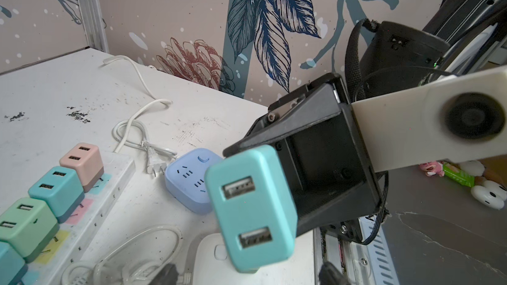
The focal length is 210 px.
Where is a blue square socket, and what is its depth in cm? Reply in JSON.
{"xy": [253, 205], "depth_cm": 7.4}
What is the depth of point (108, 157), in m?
0.321
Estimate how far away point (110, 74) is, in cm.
55.6
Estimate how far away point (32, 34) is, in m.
0.524
